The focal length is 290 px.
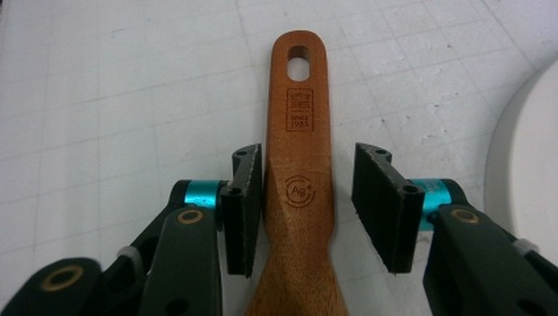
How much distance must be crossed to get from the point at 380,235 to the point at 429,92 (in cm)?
8.2

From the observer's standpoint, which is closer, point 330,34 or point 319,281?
point 319,281

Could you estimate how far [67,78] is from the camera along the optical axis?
5.19 inches

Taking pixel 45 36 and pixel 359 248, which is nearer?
pixel 359 248

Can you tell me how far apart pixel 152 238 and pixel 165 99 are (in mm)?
79

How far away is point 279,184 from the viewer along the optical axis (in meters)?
0.091

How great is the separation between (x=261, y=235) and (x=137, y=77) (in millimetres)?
95

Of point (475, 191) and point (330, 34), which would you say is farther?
point (330, 34)

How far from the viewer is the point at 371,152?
0.272 ft

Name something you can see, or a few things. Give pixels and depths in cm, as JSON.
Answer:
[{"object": "wooden spatula", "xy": [299, 144], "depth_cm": 9.7}]

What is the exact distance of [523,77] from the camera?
0.423 ft

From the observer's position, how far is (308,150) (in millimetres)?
95

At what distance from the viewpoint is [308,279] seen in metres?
0.080

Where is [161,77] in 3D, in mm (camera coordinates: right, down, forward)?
(-54, -37, 131)

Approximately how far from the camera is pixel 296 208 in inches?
3.45

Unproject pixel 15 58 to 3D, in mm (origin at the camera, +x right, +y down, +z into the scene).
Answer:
(-127, -48, 137)

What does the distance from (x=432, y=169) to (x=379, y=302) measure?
5.4 centimetres

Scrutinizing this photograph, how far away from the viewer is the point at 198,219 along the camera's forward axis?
6.4cm
